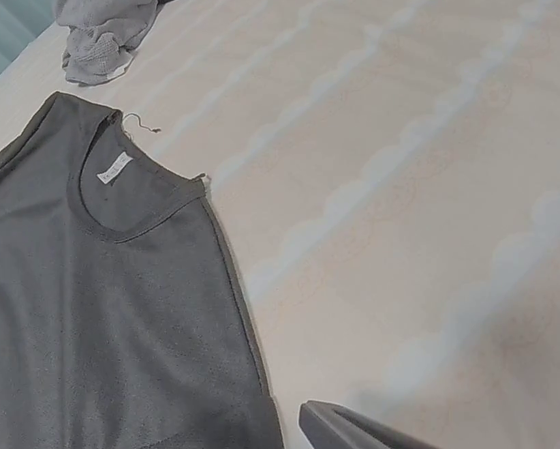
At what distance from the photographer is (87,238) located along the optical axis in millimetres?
232

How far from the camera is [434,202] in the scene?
0.171m

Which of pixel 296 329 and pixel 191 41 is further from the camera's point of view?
pixel 191 41

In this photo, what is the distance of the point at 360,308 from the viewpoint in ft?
0.514

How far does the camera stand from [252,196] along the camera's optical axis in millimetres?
212

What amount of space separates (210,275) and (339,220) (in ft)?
0.234

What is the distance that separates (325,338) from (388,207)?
68 millimetres

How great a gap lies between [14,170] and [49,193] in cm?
10.8

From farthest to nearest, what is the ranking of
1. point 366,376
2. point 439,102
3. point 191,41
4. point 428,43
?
point 191,41 → point 428,43 → point 439,102 → point 366,376

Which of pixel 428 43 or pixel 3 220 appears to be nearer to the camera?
pixel 428 43

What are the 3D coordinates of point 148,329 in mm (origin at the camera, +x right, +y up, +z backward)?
(-68, -57, -177)

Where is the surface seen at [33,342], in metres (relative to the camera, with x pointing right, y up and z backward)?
(-0.164, -0.084, -0.194)

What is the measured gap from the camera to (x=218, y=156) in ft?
0.784

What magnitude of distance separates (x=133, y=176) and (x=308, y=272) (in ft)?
0.523

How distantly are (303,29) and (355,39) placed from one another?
5.3 centimetres

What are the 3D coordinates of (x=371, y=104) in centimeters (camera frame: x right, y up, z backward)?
(5.7, 7.0, -21.7)

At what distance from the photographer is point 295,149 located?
22.0 centimetres

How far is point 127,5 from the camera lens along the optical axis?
1.334ft

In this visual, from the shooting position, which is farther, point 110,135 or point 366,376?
point 110,135

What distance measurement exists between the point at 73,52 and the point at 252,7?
22.8 centimetres

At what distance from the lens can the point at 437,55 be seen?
22.0cm

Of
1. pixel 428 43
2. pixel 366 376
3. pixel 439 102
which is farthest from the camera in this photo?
pixel 428 43

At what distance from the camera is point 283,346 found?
0.517 feet
